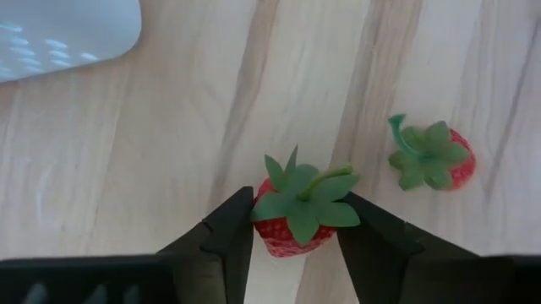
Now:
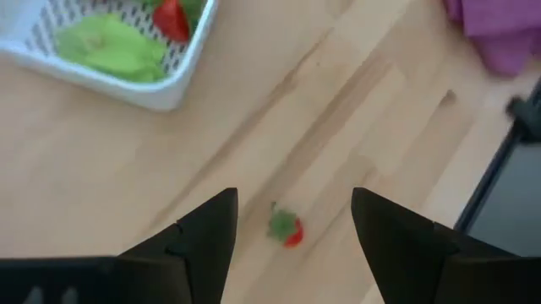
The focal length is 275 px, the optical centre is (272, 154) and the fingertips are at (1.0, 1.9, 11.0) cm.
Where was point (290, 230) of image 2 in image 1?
[451, 155]
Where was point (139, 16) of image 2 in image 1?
out of view
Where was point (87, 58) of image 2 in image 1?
out of view
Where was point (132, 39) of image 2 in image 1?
out of view
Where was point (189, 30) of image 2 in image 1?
out of view
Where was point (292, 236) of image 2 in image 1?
[461, 164]
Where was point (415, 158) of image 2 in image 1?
out of view
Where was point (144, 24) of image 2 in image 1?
out of view
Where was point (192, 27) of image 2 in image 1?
out of view
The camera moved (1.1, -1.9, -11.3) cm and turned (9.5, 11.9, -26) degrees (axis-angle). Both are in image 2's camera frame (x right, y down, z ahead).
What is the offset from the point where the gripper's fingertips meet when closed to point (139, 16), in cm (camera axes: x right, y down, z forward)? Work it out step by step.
In image 1: out of view, so can't triangulate
Estimated depth ≈ 21.8 cm
Right of the camera ≈ -10.7 cm
Down from the camera ≈ -11.1 cm
From the fingertips = (right, down, depth) - fingertips = (-10.7, -11.1, 21.8) - (1.0, 1.9, 11.0) = (-11.7, -13.0, 10.8) cm
Between the fingers? no
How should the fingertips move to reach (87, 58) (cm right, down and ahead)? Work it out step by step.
In image 1: out of view, so can't triangulate
Estimated depth ≈ 20.1 cm
Right of the camera ≈ -13.7 cm
Down from the camera ≈ -7.1 cm
From the fingertips = (right, down, depth) - fingertips = (-13.7, -7.1, 20.1) - (1.0, 1.9, 11.0) = (-14.7, -9.0, 9.1) cm
Between the fingers? no
